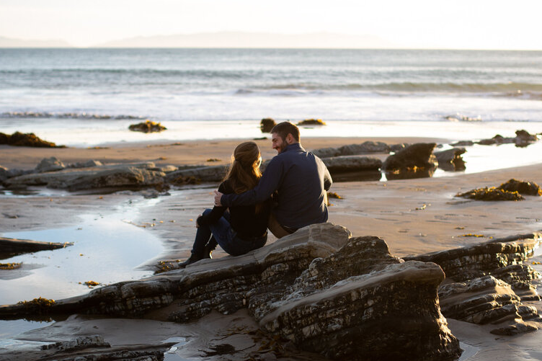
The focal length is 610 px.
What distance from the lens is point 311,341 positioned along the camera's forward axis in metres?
5.07

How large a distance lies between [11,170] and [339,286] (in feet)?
40.4

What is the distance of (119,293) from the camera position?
244 inches

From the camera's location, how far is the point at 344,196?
480 inches

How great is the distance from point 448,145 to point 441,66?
6402cm

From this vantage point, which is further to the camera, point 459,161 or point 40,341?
point 459,161

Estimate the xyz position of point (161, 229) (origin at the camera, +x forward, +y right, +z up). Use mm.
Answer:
(9753, -1751, -783)

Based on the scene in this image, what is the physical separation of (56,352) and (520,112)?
106 feet

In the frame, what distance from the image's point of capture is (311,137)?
21.5 meters

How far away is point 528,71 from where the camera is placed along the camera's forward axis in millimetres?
67851

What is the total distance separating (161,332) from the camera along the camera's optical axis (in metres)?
5.78

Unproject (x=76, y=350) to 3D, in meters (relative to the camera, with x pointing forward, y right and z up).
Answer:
(4.88, -1.55, -1.36)

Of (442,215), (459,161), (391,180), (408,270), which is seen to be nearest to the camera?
(408,270)

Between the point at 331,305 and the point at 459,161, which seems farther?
the point at 459,161

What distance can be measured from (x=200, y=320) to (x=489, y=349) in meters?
2.71

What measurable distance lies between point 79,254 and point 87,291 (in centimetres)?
165

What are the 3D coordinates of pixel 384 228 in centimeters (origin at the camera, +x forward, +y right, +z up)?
(917, 171, -73)

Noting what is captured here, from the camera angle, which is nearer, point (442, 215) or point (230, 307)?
point (230, 307)

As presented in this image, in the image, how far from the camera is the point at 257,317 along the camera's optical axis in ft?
19.1

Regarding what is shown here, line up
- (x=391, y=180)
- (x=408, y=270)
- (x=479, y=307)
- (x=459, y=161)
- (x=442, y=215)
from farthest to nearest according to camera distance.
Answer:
(x=459, y=161) > (x=391, y=180) > (x=442, y=215) > (x=479, y=307) > (x=408, y=270)

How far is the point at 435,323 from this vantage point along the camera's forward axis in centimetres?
495

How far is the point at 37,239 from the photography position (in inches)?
362

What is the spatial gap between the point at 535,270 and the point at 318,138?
47.5 ft
